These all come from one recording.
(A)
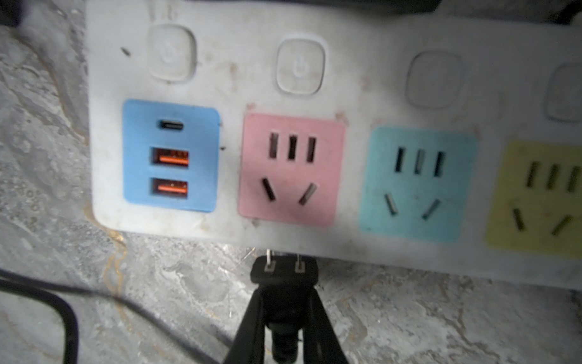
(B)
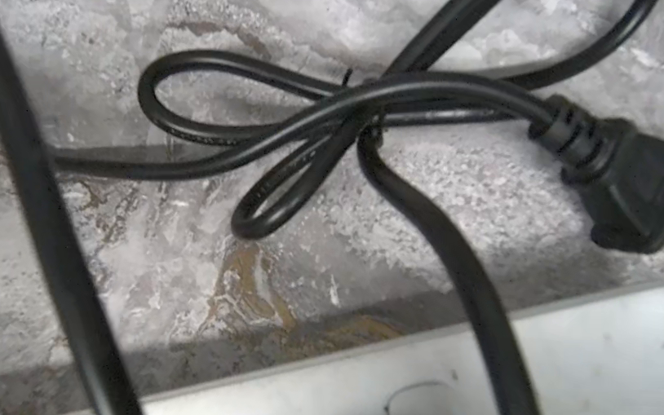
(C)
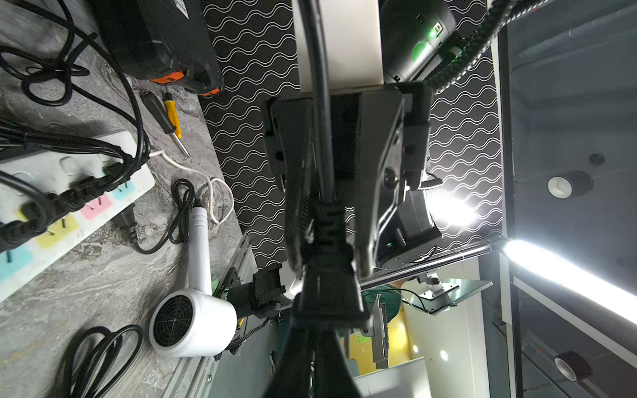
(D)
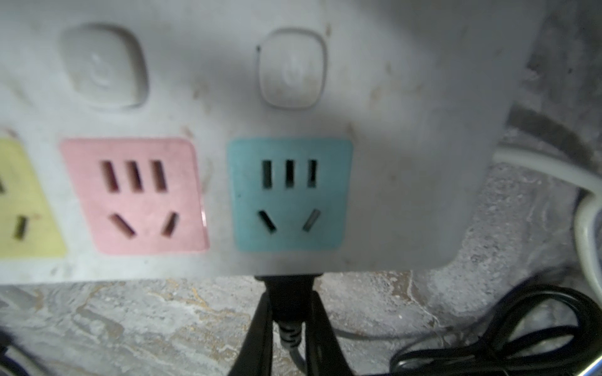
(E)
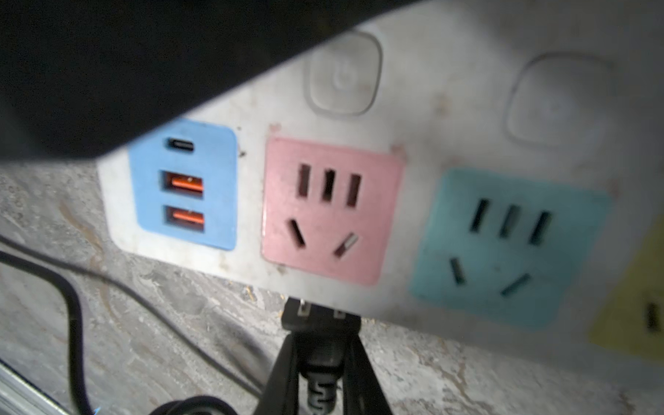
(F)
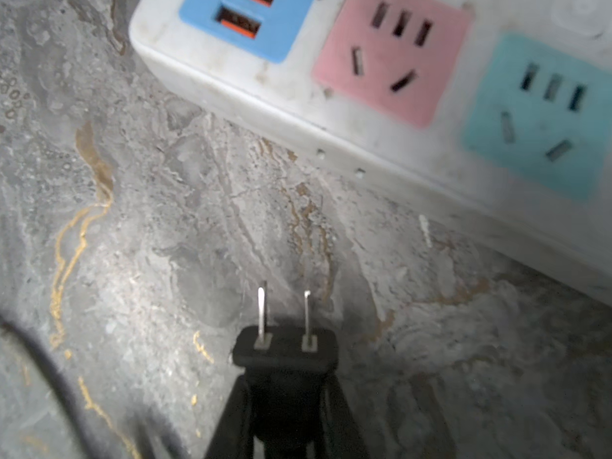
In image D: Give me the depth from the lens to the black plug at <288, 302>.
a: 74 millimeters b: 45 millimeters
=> a
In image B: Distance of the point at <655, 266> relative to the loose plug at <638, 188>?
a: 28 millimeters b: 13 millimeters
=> a
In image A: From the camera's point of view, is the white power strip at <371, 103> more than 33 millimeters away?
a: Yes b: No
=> a
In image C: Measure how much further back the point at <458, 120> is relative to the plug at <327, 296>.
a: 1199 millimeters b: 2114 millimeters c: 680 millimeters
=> c
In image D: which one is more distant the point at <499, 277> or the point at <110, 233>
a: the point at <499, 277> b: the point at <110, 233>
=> a
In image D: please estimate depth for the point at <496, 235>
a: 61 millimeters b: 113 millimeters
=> b
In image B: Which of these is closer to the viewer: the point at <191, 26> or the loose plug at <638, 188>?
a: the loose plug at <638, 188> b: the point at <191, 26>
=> a
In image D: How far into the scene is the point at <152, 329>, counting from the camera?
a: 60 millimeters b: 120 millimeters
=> b
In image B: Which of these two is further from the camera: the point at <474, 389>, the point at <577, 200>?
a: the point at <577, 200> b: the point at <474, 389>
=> a
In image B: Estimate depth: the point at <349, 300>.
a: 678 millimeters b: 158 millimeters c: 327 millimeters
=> b
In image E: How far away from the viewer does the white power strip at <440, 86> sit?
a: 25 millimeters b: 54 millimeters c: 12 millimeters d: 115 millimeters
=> b
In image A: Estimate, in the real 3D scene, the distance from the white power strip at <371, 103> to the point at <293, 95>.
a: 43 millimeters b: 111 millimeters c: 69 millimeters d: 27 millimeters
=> d
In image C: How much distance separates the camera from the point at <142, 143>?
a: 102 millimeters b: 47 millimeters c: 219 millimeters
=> c
